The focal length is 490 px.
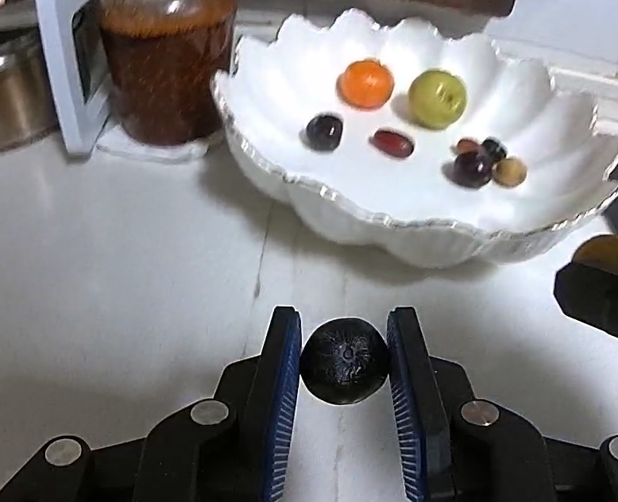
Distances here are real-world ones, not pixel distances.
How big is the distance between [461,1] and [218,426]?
40.5cm

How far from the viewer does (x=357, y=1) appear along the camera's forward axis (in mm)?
409

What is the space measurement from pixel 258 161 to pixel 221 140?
0.126 meters

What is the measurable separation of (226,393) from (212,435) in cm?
1.7

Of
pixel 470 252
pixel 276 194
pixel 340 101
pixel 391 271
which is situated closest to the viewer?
pixel 470 252

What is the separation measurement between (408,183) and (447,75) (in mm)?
105

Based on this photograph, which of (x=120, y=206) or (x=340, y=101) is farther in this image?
(x=340, y=101)

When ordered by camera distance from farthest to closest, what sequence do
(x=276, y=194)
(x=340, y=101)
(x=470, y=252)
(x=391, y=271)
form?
(x=340, y=101) → (x=391, y=271) → (x=276, y=194) → (x=470, y=252)

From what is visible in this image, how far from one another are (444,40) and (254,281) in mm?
289

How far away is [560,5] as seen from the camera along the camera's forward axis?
0.387 m

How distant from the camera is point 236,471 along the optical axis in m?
0.075

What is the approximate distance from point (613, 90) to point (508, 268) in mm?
300

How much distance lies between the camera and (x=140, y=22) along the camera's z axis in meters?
0.278

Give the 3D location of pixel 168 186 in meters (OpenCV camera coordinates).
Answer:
(-0.099, -0.044, 0.332)

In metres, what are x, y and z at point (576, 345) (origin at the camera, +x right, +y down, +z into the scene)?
(0.155, 0.060, 0.253)

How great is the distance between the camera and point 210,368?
23.7cm

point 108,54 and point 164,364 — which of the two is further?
point 108,54

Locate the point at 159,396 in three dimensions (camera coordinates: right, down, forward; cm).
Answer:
(-7.3, 7.2, 22.4)

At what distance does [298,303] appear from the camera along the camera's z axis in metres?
0.270

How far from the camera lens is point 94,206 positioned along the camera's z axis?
0.312m

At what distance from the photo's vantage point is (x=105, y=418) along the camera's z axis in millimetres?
212

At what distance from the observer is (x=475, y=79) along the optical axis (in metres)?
0.402

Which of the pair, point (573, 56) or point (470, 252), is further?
point (573, 56)
